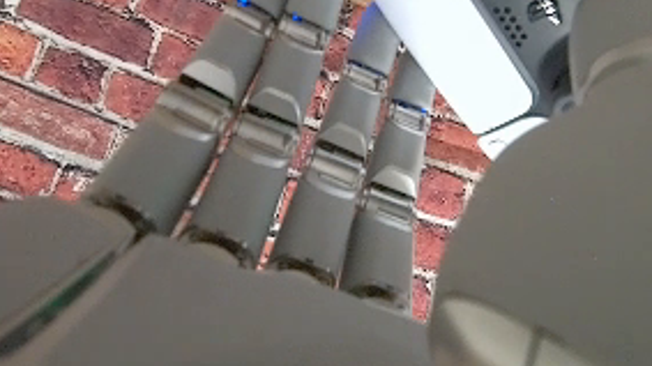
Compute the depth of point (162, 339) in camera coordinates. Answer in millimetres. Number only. 63
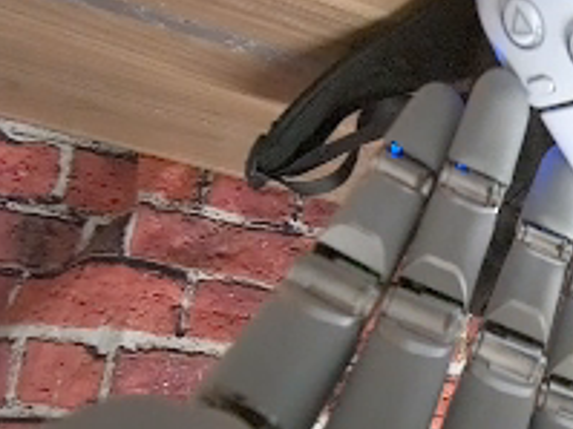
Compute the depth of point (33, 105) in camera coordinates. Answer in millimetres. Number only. 759
